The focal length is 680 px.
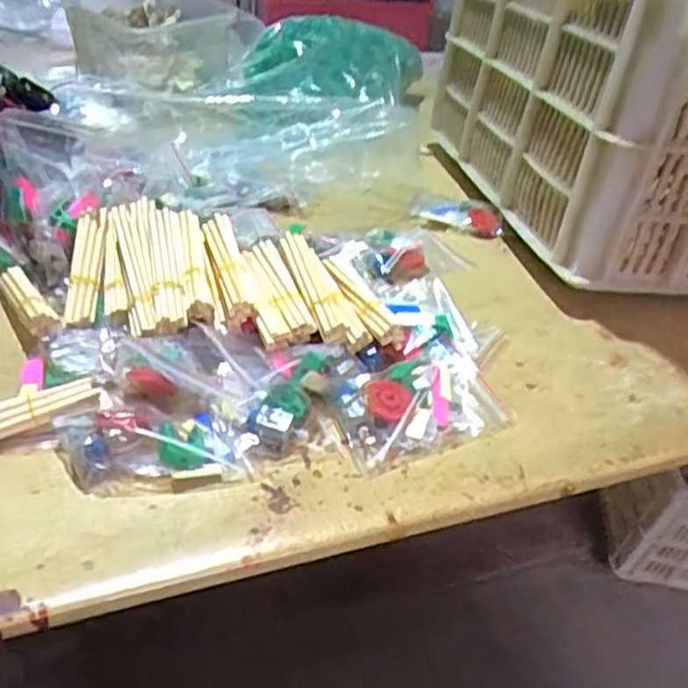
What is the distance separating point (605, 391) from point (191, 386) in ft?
0.956

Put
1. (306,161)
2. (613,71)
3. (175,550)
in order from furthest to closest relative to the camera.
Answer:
(306,161)
(613,71)
(175,550)

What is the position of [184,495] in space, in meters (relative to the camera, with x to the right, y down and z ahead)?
(-0.088, 0.083, 0.374)

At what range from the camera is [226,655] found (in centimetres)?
105.5

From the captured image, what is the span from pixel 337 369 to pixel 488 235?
0.296 meters

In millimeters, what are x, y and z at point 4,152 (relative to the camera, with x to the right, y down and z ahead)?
(-268, -152, 536)

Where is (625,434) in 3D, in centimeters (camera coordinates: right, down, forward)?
(18.6, 6.0, 44.8)

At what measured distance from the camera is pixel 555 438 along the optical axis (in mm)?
441

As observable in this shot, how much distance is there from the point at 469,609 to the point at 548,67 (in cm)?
87.2

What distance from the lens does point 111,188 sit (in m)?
0.568

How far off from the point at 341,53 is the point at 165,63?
24.3cm

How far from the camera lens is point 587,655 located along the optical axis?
1166 mm

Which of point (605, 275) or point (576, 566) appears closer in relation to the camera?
point (605, 275)

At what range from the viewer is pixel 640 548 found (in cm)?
114.4

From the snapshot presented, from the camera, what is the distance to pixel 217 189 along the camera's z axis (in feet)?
2.106

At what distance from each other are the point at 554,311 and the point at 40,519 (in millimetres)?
418

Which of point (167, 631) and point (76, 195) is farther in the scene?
point (167, 631)

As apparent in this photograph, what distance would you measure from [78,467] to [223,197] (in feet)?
1.117

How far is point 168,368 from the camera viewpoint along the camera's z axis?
397 mm

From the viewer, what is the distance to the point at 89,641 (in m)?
0.990

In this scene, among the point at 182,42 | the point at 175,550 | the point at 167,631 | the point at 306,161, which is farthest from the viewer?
the point at 167,631

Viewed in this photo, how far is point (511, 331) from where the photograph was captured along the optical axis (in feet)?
1.753

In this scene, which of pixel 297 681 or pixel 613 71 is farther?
pixel 297 681
